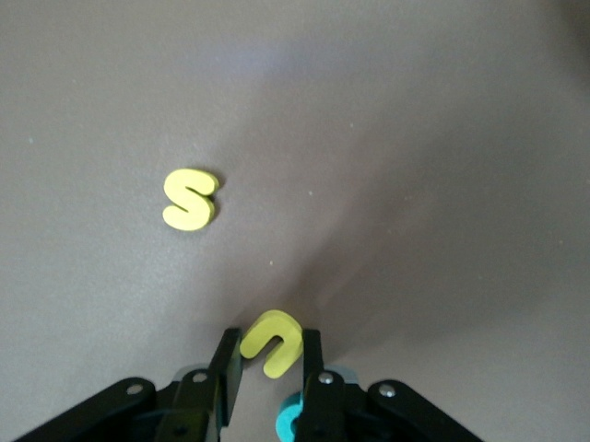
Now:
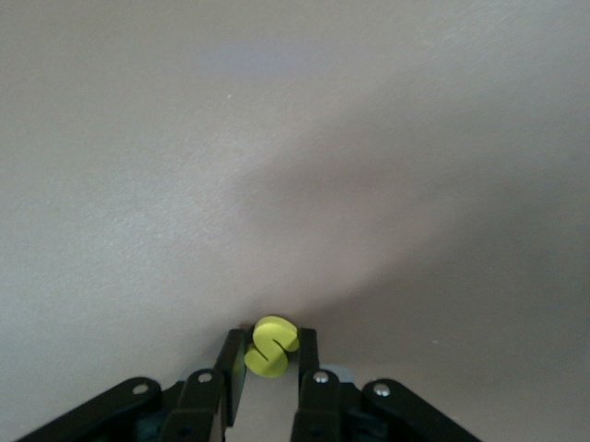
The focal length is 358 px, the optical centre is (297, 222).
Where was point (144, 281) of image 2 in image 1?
[45, 201]
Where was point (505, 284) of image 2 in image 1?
[393, 37]
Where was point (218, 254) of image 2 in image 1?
[101, 140]
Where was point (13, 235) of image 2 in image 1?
out of view
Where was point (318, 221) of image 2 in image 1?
[181, 59]
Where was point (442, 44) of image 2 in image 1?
out of view
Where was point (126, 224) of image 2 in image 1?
[1, 151]
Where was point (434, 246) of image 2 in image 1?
[305, 31]
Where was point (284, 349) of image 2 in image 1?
moved
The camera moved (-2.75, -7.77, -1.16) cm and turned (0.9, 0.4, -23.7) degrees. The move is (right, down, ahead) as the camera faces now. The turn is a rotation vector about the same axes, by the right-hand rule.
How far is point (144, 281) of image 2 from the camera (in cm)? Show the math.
In image 1: (45, 201)
Lens distortion: small
Corrected for the turn = (45, 201) rotated by (-0.9, -0.4, 23.7) degrees = (71, 106)
Shift in y = 106 − 281 = -175 px
Pixels from centre = 106 − 222 = -116 px
Depth = (focal length × move down − pixels from centre × move ahead) / shift = (358 × (-7.77) − (-116) × (-1.16)) / (-175) = (-2781.66 − 134.56) / (-175) = -2916.22 / (-175) = 16.7 cm
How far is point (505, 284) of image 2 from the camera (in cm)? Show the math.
In image 1: (393, 37)
Lens distortion: small
Corrected for the turn = (393, 37) rotated by (-0.9, -0.4, 23.7) degrees = (454, 97)
Shift in y = 97 − 284 = -187 px
Pixels from centre = 97 − 222 = -125 px
Depth = (focal length × move down − pixels from centre × move ahead) / shift = (358 × (-7.77) − (-125) × (-1.16)) / (-187) = (-2781.66 − 145) / (-187) = -2926.66 / (-187) = 15.7 cm
